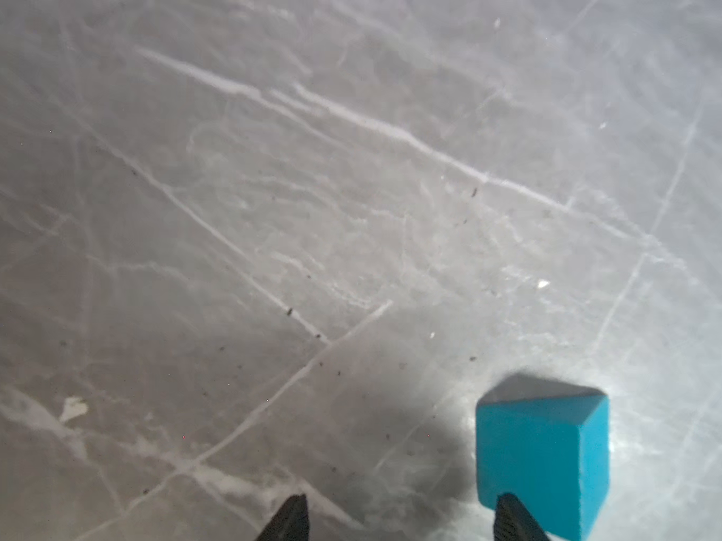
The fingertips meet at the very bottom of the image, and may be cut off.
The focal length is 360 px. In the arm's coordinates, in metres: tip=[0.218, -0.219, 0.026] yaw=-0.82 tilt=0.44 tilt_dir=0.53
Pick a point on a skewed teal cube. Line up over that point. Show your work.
Skewed teal cube: pixel (541, 441)
Spot straight below the gripper: (394, 492)
Offset right in the image: about 0.038 m
Offset up in the image: about 0.018 m
Image right, in the arm's axes = (cos(yaw), sin(yaw)) = (cos(-0.82), sin(-0.82)) = (0.682, -0.731)
Image up, in the arm's axes = (-sin(yaw), cos(yaw)) = (0.731, 0.682)
Move = offset right * image right + offset up * image up = 0.038 * (0.682, -0.731) + 0.018 * (0.731, 0.682) = (0.039, -0.016) m
New position = tip + move = (0.218, -0.219) + (0.039, -0.016) = (0.257, -0.235) m
Distance to move = sqrt(0.039^2 + (-0.016)^2) = 0.042 m
Lined up already (within 0.02 m)? 0.042 >= 0.02, so no
